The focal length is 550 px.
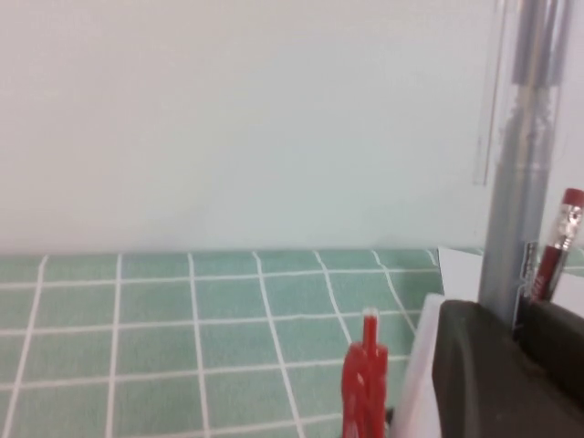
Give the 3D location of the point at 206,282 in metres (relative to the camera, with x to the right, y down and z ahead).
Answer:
(-0.057, 0.040, 0.395)

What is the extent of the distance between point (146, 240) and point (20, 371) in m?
0.14

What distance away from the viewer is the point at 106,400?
300 mm

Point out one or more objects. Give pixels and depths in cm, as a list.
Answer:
- pen (516, 173): 10.4 cm

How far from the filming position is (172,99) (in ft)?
1.18

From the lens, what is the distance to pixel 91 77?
0.34m

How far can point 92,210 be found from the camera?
39.8cm

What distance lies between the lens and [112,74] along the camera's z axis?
34.4cm

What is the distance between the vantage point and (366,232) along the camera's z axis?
17.72 inches

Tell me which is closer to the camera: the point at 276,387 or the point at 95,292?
the point at 276,387

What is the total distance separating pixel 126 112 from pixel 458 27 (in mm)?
222

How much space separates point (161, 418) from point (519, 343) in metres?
0.23

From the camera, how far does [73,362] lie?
0.32 m

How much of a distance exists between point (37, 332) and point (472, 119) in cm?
32.4

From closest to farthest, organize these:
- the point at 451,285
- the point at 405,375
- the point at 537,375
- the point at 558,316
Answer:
the point at 537,375 → the point at 558,316 → the point at 405,375 → the point at 451,285

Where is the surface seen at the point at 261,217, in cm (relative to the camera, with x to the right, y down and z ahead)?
(-1.9, -0.7, 42.6)

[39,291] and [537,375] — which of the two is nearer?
[537,375]

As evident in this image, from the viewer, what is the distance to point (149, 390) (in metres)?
0.31
